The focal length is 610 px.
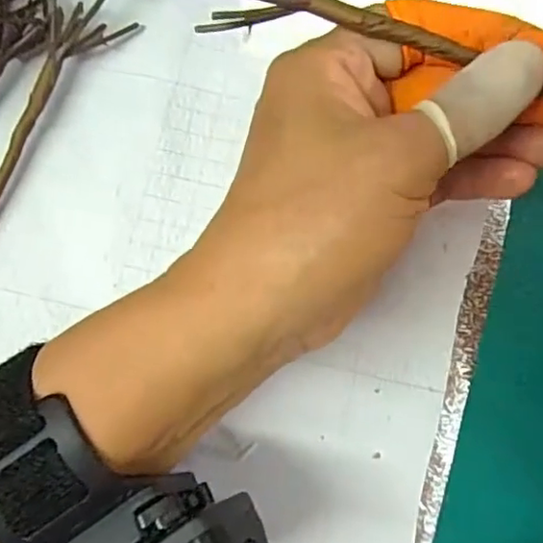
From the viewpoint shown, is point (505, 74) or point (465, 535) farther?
point (465, 535)

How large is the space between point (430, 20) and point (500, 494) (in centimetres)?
18.1

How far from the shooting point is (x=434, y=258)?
0.807 feet

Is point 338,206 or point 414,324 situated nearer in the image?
point 338,206

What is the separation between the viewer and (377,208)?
0.152 m

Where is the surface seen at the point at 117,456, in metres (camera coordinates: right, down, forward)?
(-0.041, 0.049, 0.171)

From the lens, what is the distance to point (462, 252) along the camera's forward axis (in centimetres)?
24.3

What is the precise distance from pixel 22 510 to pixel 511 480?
0.583 ft

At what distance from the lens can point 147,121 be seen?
9.93 inches

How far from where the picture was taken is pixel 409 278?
24.8 cm

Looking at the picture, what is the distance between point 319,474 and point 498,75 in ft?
0.518

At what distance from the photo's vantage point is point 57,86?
0.251 metres

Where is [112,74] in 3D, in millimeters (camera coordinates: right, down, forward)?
(-68, -84, 255)

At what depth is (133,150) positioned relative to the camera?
0.251 meters

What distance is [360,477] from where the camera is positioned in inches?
9.33

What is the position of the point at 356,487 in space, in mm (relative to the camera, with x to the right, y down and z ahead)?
(32, 81, 236)

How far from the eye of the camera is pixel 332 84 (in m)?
0.167

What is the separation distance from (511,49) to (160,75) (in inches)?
5.90

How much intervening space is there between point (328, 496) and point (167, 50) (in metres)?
0.192

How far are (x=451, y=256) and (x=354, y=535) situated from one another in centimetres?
11.2
